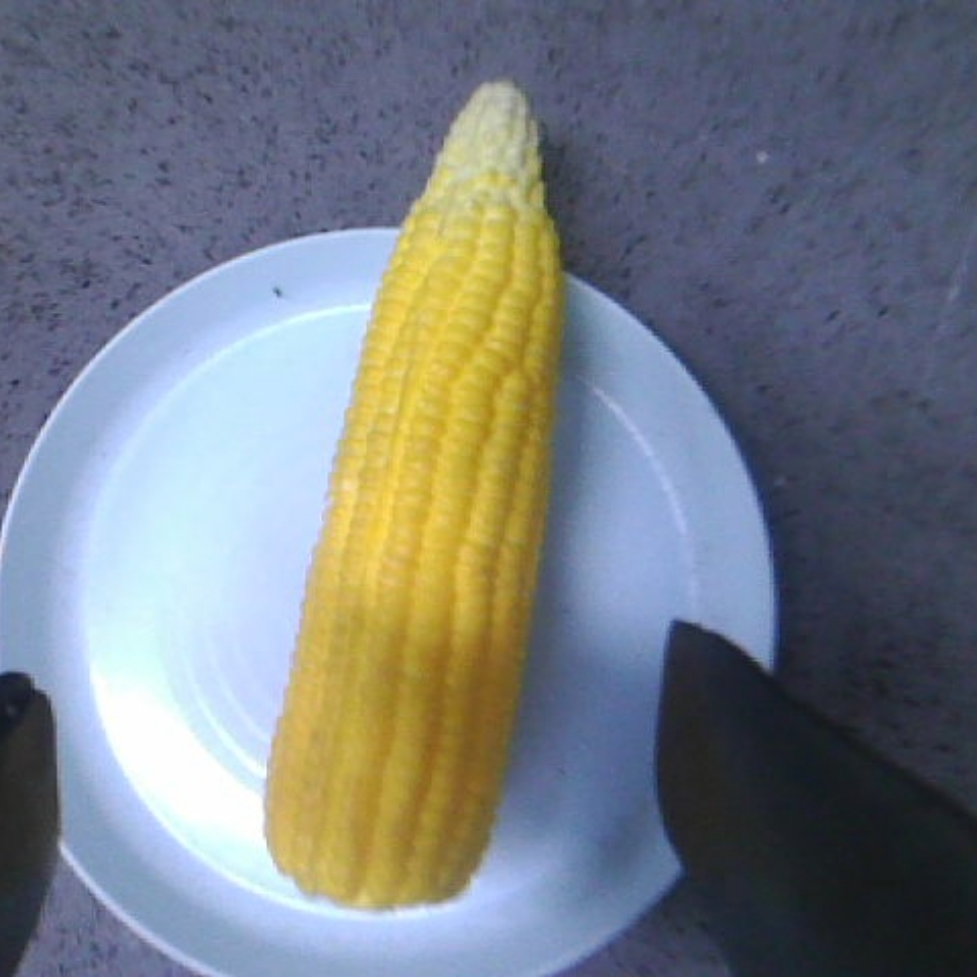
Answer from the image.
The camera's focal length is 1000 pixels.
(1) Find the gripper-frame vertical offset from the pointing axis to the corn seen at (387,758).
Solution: down by 0.056 m
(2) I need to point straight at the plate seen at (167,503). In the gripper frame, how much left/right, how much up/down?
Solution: left by 0.050 m; down by 0.031 m
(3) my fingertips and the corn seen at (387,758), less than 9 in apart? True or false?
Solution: true
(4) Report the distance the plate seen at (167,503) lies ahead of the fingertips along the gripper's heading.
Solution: approx. 0.144 m
